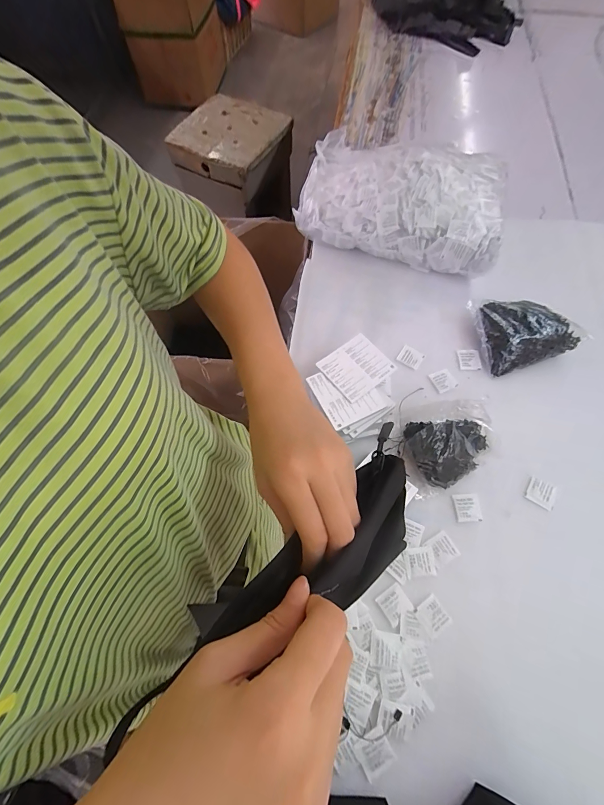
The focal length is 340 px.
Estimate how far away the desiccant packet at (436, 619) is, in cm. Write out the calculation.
Edge pixels: (422, 602), (442, 631)
Real span ≈ 4.9 cm
Span in the image = √((442 - 422)² + (631 - 602)²) = 35 px
Depth = focal length · real span / span in the image = 340 · 4.9 / 35 = 47.6 cm
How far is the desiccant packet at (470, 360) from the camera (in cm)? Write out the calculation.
Edge pixels: (457, 360), (481, 360)
Real span ≈ 4.3 cm
Span in the image = 481 - 457 = 24 px
Depth = focal length · real span / span in the image = 340 · 4.3 / 24 = 60.9 cm
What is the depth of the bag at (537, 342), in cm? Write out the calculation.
Edge pixels: (478, 335), (586, 335)
Real span ≈ 19.6 cm
Span in the image = 586 - 478 = 108 px
Depth = focal length · real span / span in the image = 340 · 19.6 / 108 = 61.7 cm
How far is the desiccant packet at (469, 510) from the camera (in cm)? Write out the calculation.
Edge pixels: (453, 509), (481, 509)
Real span ≈ 4.2 cm
Span in the image = 481 - 453 = 28 px
Depth = focal length · real span / span in the image = 340 · 4.2 / 28 = 51.0 cm
